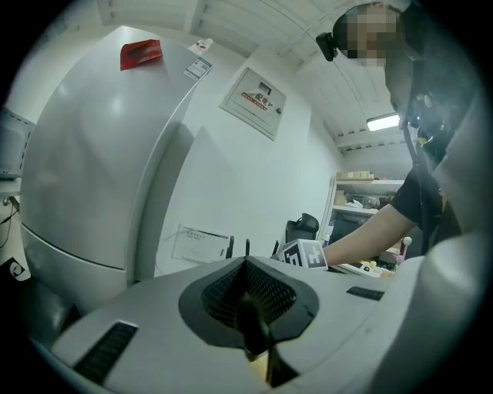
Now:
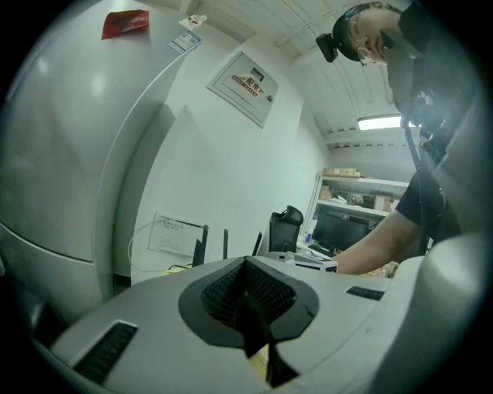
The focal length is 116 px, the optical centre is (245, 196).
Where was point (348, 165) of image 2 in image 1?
[361, 167]
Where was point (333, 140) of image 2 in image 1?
[344, 143]
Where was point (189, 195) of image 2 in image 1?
[210, 207]
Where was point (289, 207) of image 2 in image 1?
[304, 214]
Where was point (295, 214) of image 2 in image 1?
[310, 221]
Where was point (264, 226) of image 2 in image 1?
[280, 234]
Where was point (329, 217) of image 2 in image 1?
[345, 222]
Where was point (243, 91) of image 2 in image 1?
[253, 106]
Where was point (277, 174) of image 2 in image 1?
[291, 183]
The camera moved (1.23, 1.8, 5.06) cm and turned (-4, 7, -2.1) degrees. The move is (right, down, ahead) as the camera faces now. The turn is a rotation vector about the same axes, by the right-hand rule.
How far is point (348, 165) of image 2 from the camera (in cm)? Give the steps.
Same point in image 1: (361, 167)
Lens distortion: too large to triangulate
Estimated depth ≈ 191.8 cm
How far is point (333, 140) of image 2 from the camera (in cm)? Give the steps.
Same point in image 1: (344, 143)
Lens distortion: too large to triangulate
Estimated depth ≈ 185.0 cm
